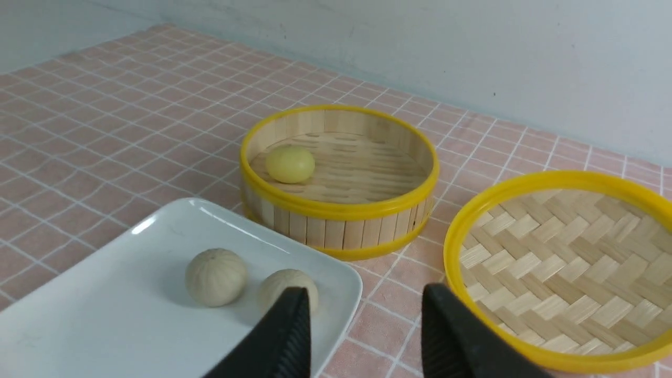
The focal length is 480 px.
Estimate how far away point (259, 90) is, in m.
0.790
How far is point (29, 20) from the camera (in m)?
0.858
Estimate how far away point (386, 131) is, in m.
0.614
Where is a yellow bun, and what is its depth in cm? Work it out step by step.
Location: (290, 161)
Opposite edges: (265, 164), (314, 164)
Apparent size = 314 - 265 = 49 px
Actual size ≈ 5.4 cm
Depth = focal length · actual size / apparent size = 480 · 5.4 / 49 = 52.9 cm
